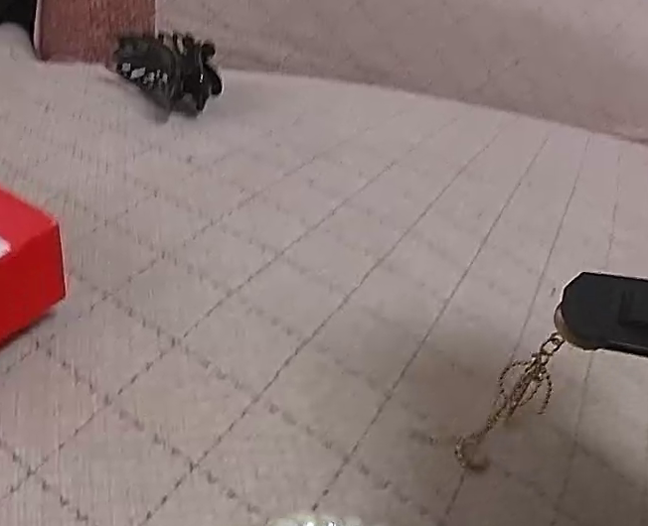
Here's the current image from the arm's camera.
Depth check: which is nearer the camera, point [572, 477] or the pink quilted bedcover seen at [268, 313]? It looks like point [572, 477] is nearer.
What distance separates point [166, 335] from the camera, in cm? Looks like 20.4 centimetres.
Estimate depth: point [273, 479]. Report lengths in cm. I'd say 16.6 centimetres.
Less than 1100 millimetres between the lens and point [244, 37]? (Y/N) Y
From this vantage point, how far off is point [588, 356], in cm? It's 25.9 centimetres away.
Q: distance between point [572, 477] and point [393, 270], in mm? About 118 millimetres.
